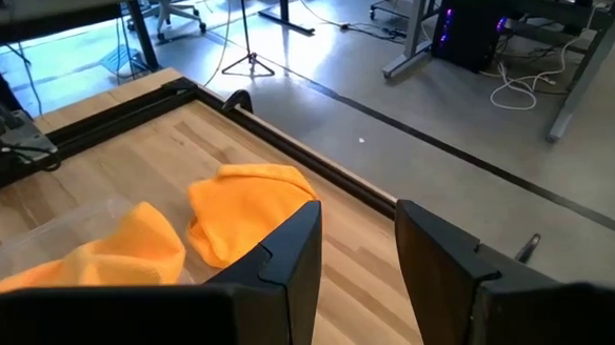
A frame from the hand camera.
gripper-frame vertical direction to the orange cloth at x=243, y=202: down
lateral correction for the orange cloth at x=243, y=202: left
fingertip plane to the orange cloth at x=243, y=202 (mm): 355
